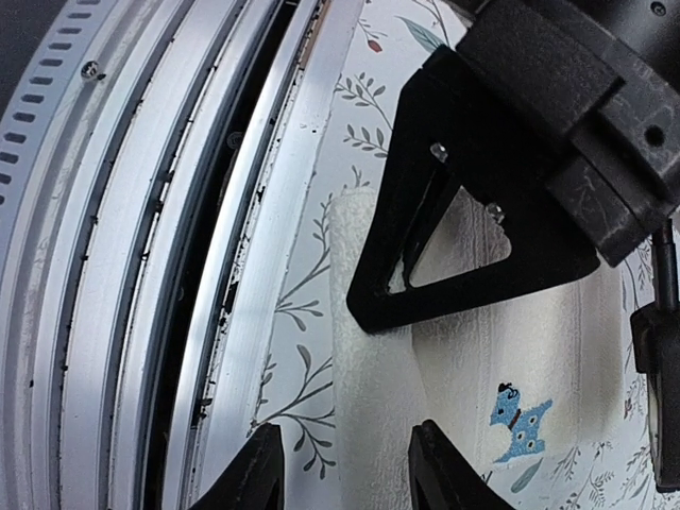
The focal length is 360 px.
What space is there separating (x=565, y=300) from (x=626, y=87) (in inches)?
6.10

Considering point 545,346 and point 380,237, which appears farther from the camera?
point 545,346

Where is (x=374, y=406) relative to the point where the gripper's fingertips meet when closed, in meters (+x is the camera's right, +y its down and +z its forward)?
(0.011, 0.007, 0.037)

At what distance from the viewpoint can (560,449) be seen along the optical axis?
162 mm

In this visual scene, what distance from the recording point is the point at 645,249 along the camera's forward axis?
192mm

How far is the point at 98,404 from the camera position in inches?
5.00

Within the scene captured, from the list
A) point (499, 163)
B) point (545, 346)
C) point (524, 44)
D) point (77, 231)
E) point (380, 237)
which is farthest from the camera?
point (545, 346)

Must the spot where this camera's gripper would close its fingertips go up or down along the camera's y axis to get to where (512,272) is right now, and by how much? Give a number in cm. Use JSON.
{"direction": "up", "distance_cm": 4.8}

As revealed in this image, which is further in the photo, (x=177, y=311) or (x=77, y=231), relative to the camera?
(x=177, y=311)

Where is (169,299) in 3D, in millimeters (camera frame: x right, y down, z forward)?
(-80, 22, 154)

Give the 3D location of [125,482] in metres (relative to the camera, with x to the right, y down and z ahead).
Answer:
(-0.101, 0.108, 0.125)

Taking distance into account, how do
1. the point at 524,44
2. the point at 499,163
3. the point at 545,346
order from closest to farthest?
the point at 524,44 < the point at 499,163 < the point at 545,346

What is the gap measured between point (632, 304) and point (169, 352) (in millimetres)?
278

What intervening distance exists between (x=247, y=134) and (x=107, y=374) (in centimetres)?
12.8

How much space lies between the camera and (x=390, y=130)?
0.163m

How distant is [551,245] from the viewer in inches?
2.76

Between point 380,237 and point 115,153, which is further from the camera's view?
point 115,153

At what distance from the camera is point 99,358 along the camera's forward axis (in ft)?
0.425

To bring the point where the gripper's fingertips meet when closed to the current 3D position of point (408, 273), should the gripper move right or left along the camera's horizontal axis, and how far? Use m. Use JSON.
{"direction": "right", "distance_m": 0.023}

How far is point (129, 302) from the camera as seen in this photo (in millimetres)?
135

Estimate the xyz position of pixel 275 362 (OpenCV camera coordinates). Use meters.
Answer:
(-0.027, 0.046, 0.144)

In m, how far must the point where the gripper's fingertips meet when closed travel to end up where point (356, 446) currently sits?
0.047

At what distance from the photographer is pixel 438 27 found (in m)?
0.175

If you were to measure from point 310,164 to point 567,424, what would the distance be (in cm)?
19.2

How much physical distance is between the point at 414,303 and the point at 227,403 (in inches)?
3.92

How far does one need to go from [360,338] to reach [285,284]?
0.039 metres

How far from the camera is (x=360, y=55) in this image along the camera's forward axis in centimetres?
16.4
